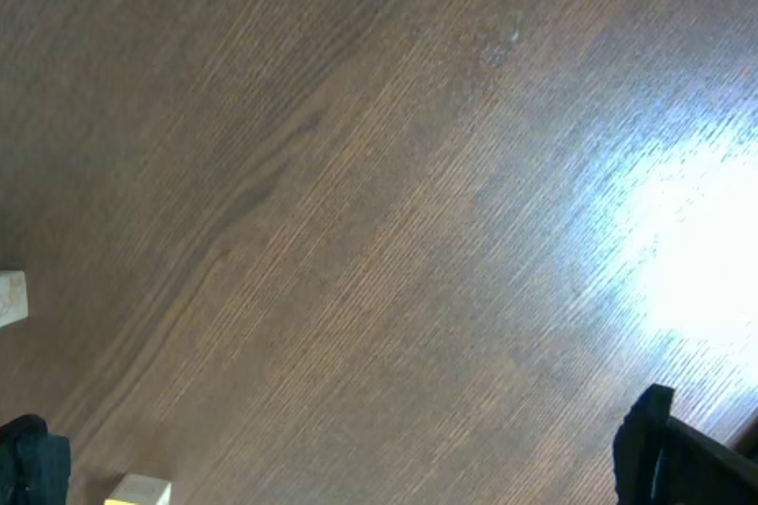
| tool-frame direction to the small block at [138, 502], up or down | down |
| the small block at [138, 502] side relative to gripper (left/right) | left |
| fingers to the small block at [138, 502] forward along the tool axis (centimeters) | 15 |
